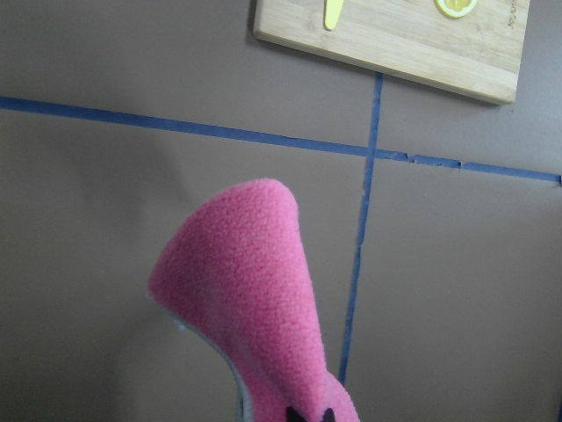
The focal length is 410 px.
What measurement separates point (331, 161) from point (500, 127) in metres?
0.24

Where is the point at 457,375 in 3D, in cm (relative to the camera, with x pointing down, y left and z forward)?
(21.0, -22.8, 52.6)

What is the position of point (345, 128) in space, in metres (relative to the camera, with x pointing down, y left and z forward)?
(-0.089, -0.068, 0.431)

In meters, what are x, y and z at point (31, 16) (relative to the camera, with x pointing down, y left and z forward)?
(-0.156, 0.199, 0.322)

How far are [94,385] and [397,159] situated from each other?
38.0 cm

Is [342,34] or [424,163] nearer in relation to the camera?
[342,34]

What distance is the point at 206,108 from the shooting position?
1.240ft

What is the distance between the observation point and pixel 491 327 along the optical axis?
0.54 meters

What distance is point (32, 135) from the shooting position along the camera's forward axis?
331mm

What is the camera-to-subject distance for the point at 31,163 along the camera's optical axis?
1.091 feet

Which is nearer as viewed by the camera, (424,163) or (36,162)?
(36,162)

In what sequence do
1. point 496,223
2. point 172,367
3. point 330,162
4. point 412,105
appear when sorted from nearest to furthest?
1. point 172,367
2. point 330,162
3. point 412,105
4. point 496,223

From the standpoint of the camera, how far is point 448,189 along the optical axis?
0.49 m

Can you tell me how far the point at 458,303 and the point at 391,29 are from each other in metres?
0.34

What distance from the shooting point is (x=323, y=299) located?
44.4 centimetres

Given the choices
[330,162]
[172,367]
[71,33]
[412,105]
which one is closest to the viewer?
[71,33]

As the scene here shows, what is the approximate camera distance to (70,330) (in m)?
0.36

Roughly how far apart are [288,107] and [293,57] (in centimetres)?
4.9

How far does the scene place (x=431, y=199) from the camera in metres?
0.48

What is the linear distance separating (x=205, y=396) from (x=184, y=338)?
66 mm

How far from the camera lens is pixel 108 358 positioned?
14.59 inches

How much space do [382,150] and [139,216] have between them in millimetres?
263

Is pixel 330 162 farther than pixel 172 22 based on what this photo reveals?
Yes
